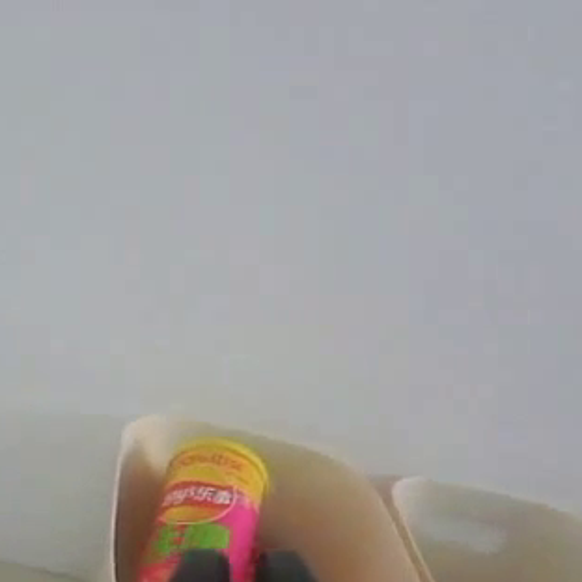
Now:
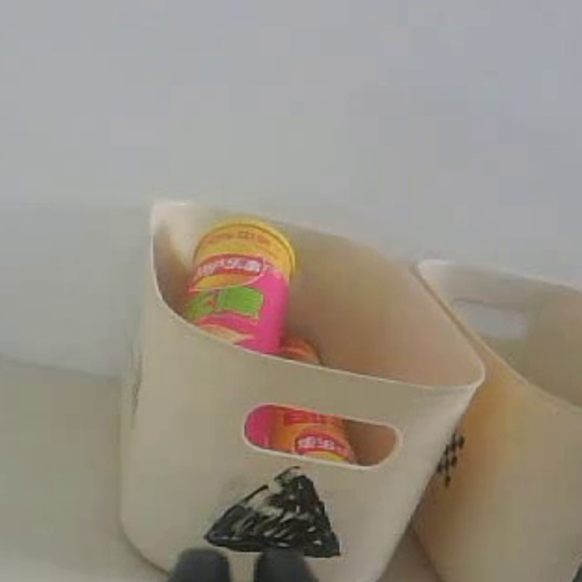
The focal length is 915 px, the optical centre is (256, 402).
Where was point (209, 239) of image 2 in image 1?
[182, 459]
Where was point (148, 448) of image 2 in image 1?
out of view
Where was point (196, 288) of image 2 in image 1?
[164, 518]
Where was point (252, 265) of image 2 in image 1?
[222, 497]
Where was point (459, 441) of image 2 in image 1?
out of view
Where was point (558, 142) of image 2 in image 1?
[535, 375]
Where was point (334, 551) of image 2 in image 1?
out of view
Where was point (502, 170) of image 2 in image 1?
[479, 398]
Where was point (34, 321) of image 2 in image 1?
[2, 523]
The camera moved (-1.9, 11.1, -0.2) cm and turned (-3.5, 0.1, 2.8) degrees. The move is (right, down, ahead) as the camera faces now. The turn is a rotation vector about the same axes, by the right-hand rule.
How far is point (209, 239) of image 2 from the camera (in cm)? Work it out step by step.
Match in image 1: (182, 459)
Lens distortion: small
Without the rotation = (182, 459) rotated by (3.5, -0.1, -2.8) degrees = (182, 407)
Shift in y = 407 - 239 = 168 px
Pixels from centre = 407 - 402 = 5 px
Depth = (focal length · move down - pixels from centre · move ahead) / shift = (915 · 11.1 - 5 · (-0.2)) / 168 = (10156.5 - (-1)) / 168 = 10157.5 / 168 = 60.5 cm
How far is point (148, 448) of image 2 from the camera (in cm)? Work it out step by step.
Match in image 1: out of view, so can't triangulate
Depth ≈ 47.3 cm
